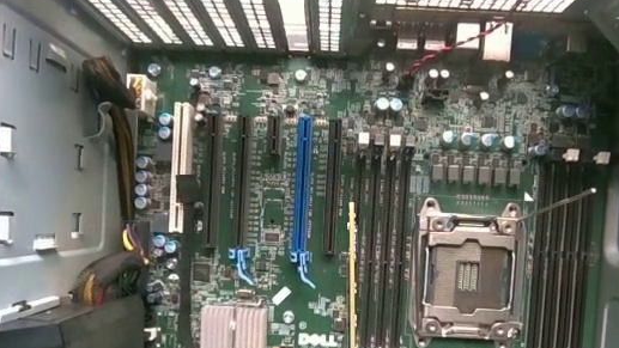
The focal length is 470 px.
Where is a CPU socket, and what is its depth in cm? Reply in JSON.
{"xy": [465, 276], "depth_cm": 32.1}
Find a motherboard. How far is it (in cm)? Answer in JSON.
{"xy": [434, 160], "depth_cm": 32.0}
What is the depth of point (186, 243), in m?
0.316
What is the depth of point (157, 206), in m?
0.324
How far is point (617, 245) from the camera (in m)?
0.314
